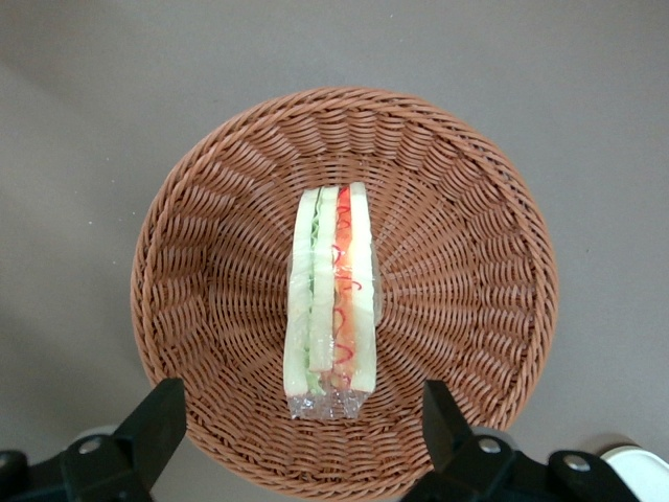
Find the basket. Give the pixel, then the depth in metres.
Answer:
(470, 263), 0.315 metres

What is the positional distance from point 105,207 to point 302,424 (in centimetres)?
23.5

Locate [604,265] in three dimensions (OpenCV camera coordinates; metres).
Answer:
(0.220, 0.007, 0.331)

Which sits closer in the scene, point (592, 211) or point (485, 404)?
point (485, 404)

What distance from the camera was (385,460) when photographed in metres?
0.305

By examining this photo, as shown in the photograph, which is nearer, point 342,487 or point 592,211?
point 342,487

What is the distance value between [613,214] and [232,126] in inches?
11.88

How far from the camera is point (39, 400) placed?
340 mm

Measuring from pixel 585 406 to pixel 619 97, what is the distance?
25.4 centimetres

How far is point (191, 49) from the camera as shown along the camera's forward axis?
0.307 metres

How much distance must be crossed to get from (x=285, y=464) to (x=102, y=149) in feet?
0.921

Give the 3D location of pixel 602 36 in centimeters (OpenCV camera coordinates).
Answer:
(20.2, -16.8, 30.8)

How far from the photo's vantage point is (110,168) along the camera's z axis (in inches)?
12.48

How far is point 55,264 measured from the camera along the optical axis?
12.84 inches

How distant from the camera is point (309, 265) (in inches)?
9.70

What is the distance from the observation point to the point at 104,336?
0.334 m

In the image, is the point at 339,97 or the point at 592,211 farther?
the point at 592,211

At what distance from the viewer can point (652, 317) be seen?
33.7cm
